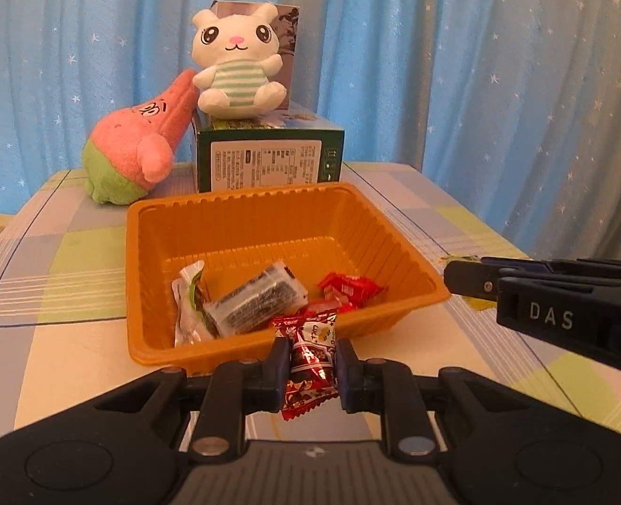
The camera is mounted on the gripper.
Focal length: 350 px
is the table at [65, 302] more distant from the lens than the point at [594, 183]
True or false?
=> false
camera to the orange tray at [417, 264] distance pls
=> 33.1 cm
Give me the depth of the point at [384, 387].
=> 8.6 cm
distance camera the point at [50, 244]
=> 37.4 cm
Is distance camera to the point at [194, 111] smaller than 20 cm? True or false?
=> false
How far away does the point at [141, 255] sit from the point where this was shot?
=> 29.3 cm
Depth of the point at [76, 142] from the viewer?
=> 73.5 cm
